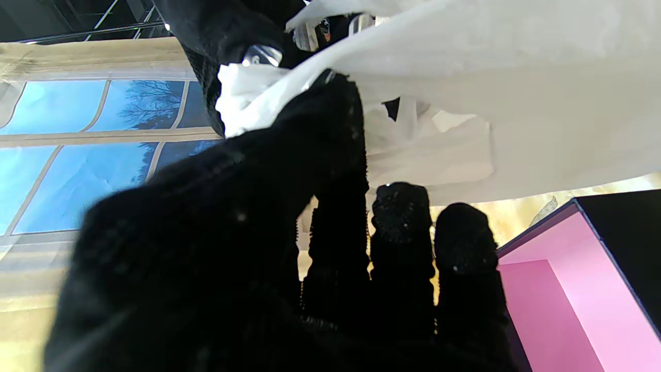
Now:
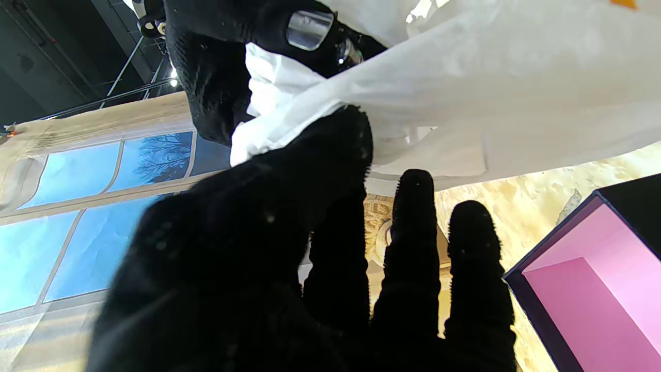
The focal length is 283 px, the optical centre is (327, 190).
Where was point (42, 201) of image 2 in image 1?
[16, 130]
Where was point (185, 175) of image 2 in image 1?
[172, 126]
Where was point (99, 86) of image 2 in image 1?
[87, 17]
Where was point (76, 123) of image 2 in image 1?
[59, 52]
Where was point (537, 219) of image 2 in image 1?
[512, 219]
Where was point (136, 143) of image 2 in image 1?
[123, 85]
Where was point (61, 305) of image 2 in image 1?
[31, 239]
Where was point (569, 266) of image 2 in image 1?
[533, 266]
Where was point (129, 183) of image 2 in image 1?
[112, 125]
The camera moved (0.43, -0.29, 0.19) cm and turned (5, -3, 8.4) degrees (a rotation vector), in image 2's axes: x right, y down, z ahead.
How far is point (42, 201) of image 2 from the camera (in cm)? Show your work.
In image 1: (16, 130)
Lens distortion: too large to triangulate
Estimated depth ≈ 74.3 cm
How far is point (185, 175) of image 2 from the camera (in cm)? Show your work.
In image 1: (172, 126)
Lens distortion: small
With the camera's turn undone = (172, 126) rotated by (-5, 3, -8.4) degrees = (187, 174)
Shift in x = 187 - 185 = 2 px, too small to triangulate
Estimated depth ≈ 76.6 cm
